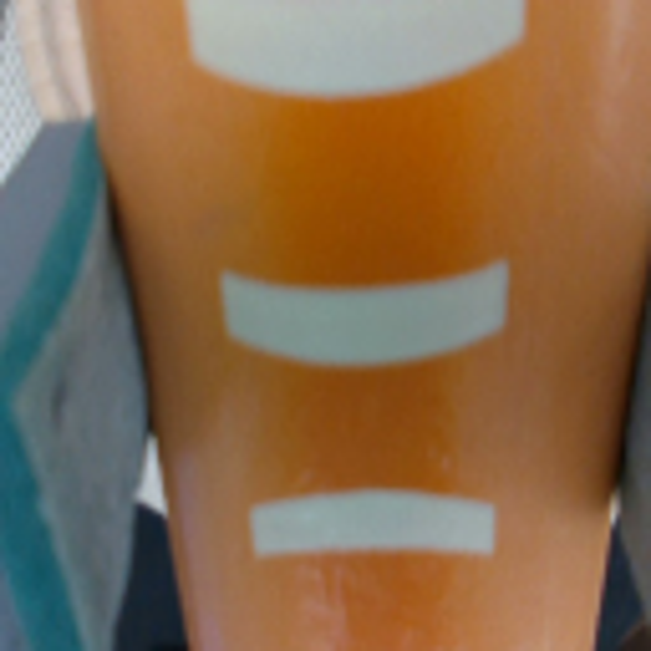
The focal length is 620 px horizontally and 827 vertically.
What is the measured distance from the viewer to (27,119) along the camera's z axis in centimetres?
20.8

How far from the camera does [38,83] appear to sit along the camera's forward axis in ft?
0.636

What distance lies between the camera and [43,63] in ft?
0.628
